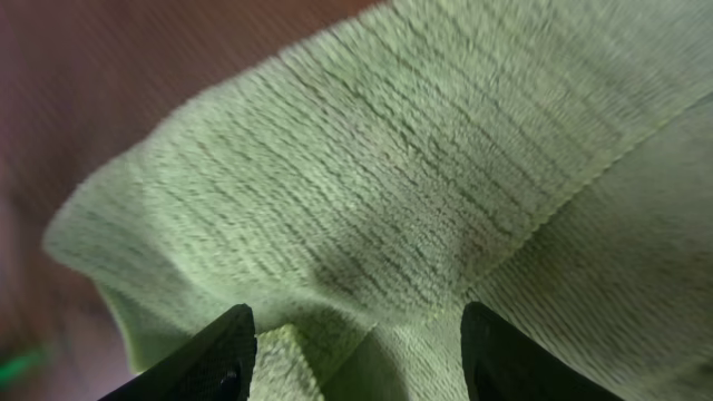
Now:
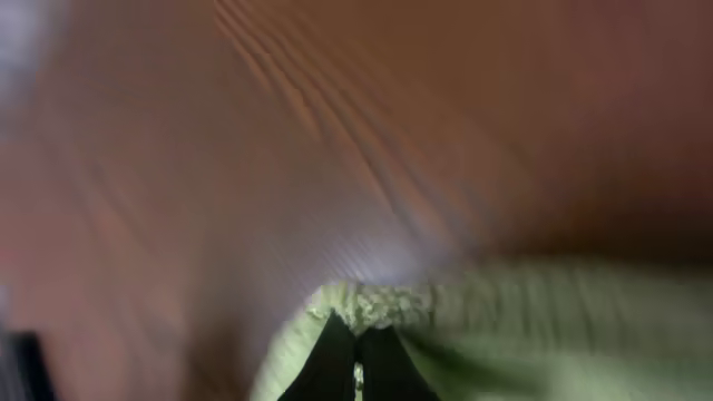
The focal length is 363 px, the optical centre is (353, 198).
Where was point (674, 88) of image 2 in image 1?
out of view
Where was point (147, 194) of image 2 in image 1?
out of view
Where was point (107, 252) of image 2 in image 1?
out of view
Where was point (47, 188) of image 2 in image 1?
out of view
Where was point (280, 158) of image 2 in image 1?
out of view
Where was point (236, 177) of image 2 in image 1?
out of view
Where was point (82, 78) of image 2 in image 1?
out of view
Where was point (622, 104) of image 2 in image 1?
out of view
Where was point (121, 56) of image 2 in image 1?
out of view
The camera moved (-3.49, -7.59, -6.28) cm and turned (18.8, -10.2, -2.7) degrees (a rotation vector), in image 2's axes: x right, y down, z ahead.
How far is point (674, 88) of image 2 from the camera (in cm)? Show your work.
Match in image 1: out of view, so can't triangulate
Depth by eye ≈ 16.6 cm
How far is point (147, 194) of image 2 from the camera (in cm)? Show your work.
Match in image 1: out of view, so can't triangulate
Depth by eye ≈ 37.1 cm
